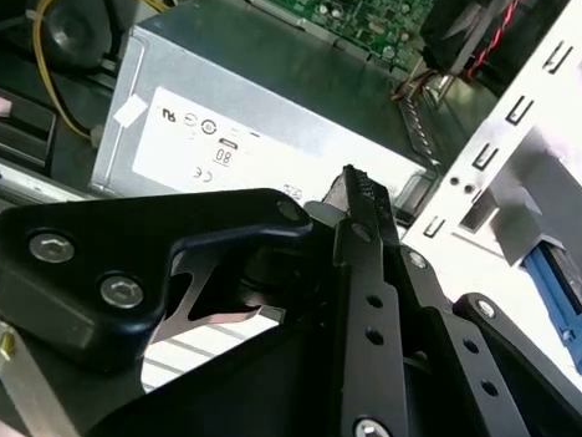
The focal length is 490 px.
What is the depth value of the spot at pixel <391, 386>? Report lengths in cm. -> Approximately 7.5 centimetres.
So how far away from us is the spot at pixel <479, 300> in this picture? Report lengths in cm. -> Approximately 12.0 centimetres.
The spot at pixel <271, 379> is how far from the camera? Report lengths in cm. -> Approximately 7.8 centimetres.
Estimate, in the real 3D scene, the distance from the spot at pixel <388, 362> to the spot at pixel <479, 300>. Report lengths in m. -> Approximately 0.051 metres.
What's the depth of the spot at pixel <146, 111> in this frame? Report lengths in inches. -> Approximately 8.4 inches.
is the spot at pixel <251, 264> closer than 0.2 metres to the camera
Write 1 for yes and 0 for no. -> 1
